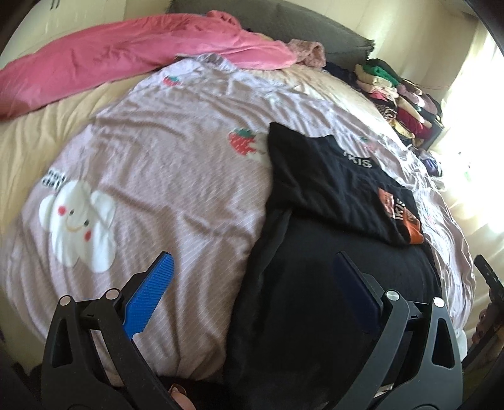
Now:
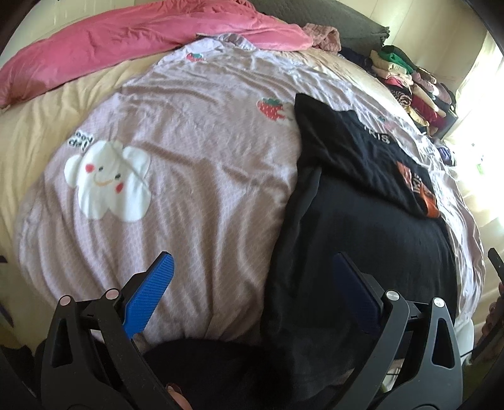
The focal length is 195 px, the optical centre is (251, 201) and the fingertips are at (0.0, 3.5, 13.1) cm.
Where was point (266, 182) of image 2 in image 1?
[229, 231]
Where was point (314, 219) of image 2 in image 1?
[279, 269]
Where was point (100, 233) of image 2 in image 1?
[73, 280]
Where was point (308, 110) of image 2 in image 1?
[281, 142]
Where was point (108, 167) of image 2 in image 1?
[78, 211]
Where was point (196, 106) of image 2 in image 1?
[164, 142]
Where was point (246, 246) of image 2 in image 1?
[207, 299]
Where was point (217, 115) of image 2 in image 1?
[185, 152]
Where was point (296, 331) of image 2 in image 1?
[259, 377]
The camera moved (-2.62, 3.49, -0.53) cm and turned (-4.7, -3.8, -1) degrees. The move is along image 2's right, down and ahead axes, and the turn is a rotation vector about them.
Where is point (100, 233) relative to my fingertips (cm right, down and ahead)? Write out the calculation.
Same point in image 1: (73, 280)
Lens distortion: too large to triangulate
Estimated depth: about 14.0 cm
Right of the camera: about -14.2 cm
Down from the camera: about 3.1 cm
From the fingertips = (right, down, depth) - fingertips = (-14.2, 3.1, 14.0) - (0.0, 3.5, 13.1) = (-14.2, -0.4, 0.9) cm
If I closed now, would that point be between the fingertips? no
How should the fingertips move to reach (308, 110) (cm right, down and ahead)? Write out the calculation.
Same point in image 1: (281, 142)
Lens distortion: too large to triangulate
Estimated depth: about 28.9 cm
Right of the camera: about 9.4 cm
Down from the camera: about -15.0 cm
From the fingertips = (right, down, depth) - fingertips = (9.4, -15.0, 28.9) - (0.0, 3.5, 13.1) = (9.4, -18.5, 15.8) cm
If I closed now, would that point be between the fingertips? no
